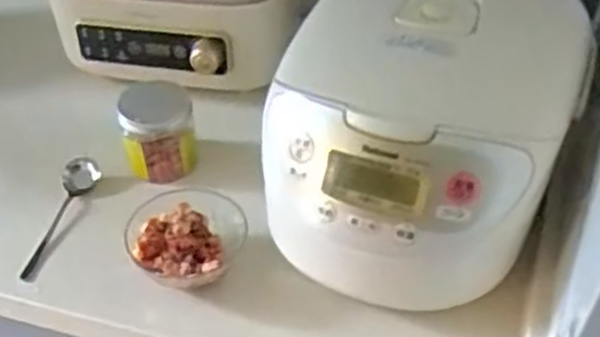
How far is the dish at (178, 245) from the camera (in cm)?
75.7
